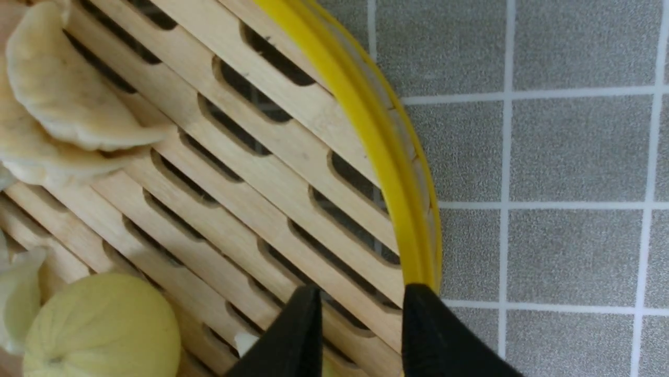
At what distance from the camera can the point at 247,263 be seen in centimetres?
17.2

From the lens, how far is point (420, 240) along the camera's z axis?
0.406 feet

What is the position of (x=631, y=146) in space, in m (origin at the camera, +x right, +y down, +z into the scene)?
(0.097, -0.017, 0.161)

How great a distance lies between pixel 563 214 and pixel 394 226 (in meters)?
0.081

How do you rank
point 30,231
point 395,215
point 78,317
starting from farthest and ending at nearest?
point 30,231
point 78,317
point 395,215

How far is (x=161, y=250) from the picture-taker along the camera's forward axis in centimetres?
18.3

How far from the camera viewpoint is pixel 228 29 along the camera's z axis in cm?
15.5

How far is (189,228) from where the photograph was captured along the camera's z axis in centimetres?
18.0

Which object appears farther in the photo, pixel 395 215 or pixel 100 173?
pixel 100 173

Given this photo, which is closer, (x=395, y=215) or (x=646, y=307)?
(x=395, y=215)

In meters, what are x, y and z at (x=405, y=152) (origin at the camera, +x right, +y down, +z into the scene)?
(0.016, -0.012, 0.122)

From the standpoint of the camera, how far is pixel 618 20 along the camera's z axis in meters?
0.153

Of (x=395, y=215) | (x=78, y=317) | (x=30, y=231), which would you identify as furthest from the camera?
(x=30, y=231)

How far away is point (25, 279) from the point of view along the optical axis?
184 millimetres

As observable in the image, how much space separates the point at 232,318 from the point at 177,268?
2.7 centimetres

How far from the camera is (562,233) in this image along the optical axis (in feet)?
0.563

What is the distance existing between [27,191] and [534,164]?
0.628 ft

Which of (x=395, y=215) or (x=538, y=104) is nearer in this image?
(x=395, y=215)

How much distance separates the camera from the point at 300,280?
173mm

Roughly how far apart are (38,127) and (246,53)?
0.238 ft

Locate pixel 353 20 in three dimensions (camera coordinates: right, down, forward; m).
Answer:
(0.003, -0.064, 0.171)

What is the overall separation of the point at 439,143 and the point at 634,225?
0.238 ft

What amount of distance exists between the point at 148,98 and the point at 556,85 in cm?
14.1
